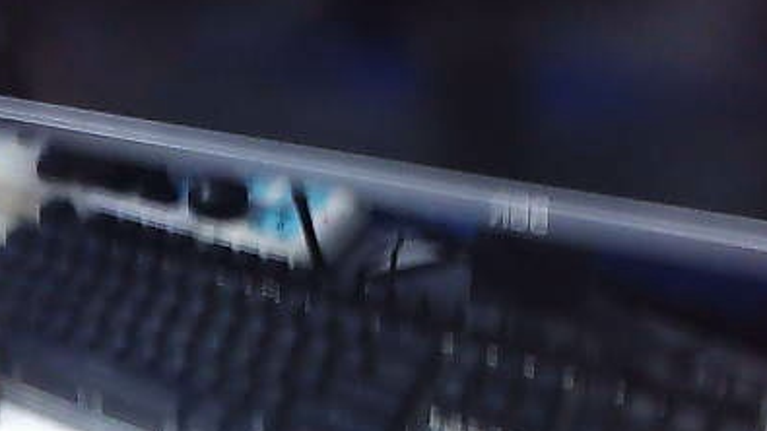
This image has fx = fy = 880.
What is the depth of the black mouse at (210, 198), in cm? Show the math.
Actual size: about 3.7 cm
Opposite edges: (189, 198), (247, 198)
Apparent size = 247 - 189 = 58 px
Depth = focal length * actual size / apparent size = 880 * 3.7 / 58 = 56.1 cm
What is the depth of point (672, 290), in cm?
51.1
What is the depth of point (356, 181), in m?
0.39
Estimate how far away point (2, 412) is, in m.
0.47
